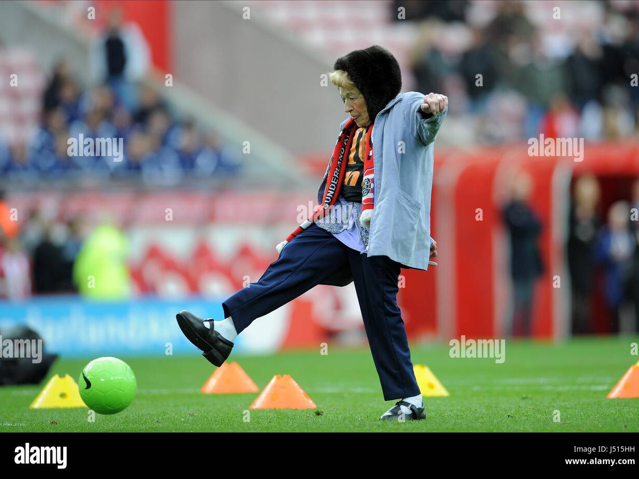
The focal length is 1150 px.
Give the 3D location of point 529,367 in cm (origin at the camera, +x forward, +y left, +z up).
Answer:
(1296, -236, -144)

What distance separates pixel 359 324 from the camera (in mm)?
18544

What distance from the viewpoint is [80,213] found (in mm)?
18768

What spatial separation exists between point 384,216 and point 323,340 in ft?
36.6

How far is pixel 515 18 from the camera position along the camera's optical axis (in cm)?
2303

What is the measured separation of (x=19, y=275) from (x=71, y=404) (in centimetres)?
898

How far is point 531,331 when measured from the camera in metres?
18.6

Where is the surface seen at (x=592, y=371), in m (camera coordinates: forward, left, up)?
(12.14, -2.88, -1.39)

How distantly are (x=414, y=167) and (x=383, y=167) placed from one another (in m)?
0.21

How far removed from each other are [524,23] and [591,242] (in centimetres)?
579

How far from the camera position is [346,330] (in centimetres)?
1840

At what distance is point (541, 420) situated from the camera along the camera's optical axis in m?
7.39

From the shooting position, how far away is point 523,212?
59.8 feet

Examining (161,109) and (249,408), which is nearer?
(249,408)

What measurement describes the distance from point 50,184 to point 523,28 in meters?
9.86

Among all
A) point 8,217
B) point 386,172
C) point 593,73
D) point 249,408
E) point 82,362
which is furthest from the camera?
point 593,73

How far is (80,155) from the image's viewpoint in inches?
788

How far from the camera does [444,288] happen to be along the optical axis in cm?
1933

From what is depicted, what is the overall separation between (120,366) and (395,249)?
2.18 m

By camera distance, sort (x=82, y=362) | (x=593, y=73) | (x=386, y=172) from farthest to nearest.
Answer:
(x=593, y=73) > (x=82, y=362) > (x=386, y=172)

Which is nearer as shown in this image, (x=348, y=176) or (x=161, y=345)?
(x=348, y=176)

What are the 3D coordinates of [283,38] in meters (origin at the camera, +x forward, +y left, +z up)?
(22.78, 0.71, 3.98)

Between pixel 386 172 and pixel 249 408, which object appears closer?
pixel 386 172
